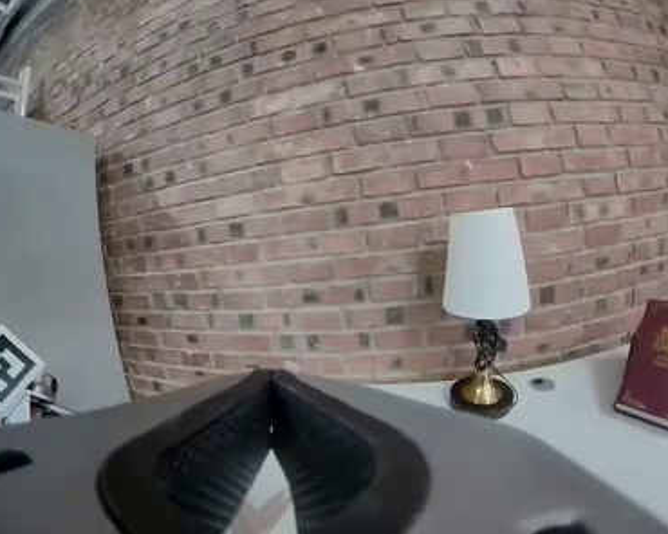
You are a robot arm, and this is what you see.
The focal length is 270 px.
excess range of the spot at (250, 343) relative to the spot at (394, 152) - 10 centimetres
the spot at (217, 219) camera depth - 64 centimetres
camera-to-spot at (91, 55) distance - 58 centimetres
